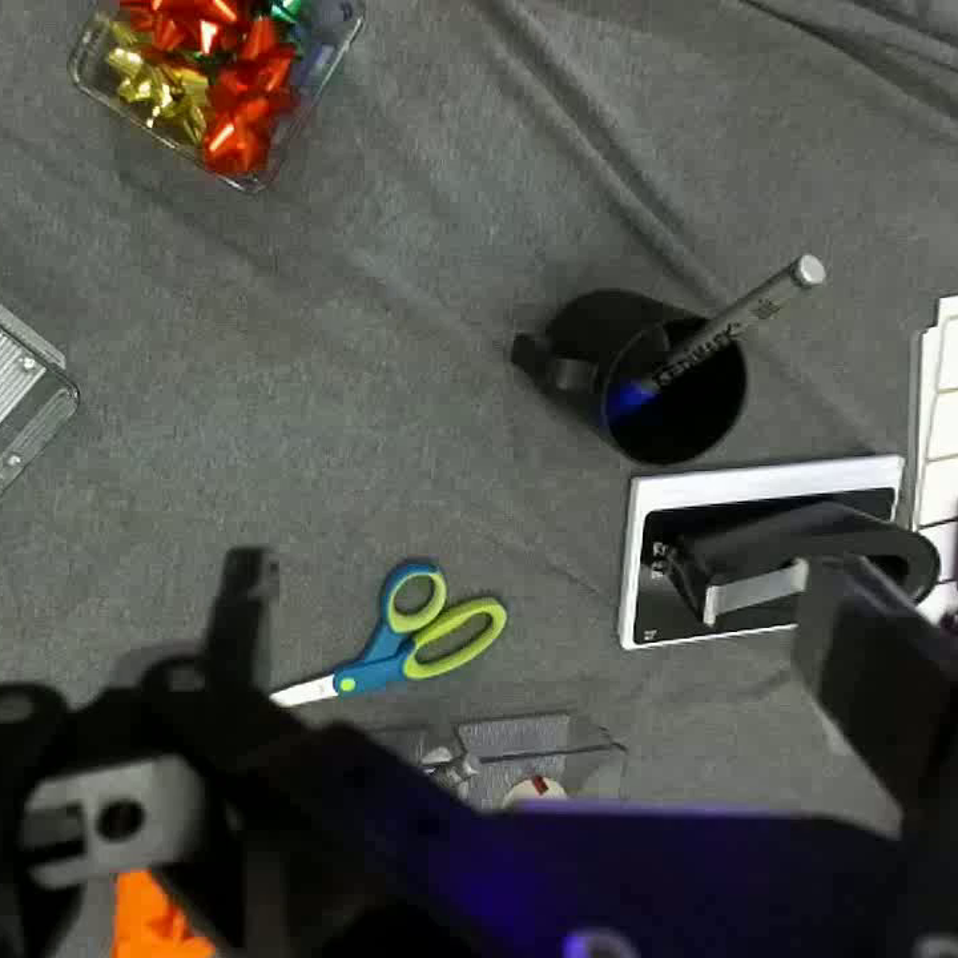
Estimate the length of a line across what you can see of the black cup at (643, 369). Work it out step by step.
Actual size ≈ 12.1 cm
Opposite edges: (563, 307), (726, 434)
Apparent size = √((726 − 563)² + (434 − 307)²) = 207 px
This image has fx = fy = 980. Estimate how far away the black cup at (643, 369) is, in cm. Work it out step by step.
Distance = focal length × actual size / apparent size = 980 × 12.1 / 207 = 57.3 cm
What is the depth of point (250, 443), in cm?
59.3
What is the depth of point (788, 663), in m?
0.758
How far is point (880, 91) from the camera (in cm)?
58.9
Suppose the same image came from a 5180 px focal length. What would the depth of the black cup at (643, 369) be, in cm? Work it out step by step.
Distance = focal length × actual size / apparent size = 5180 × 12.1 / 207 = 302.8 cm
